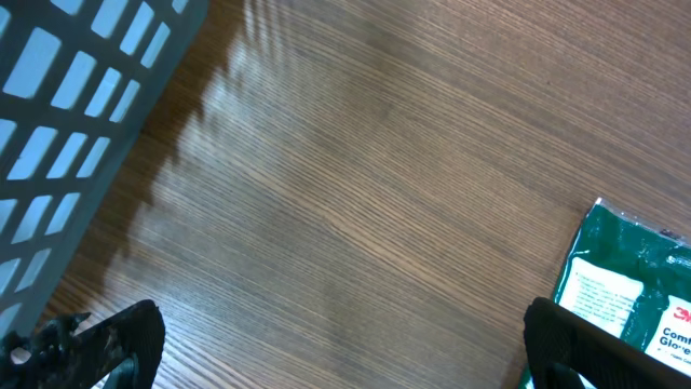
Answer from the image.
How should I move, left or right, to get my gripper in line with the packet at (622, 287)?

right

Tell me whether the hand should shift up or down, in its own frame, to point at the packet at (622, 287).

down

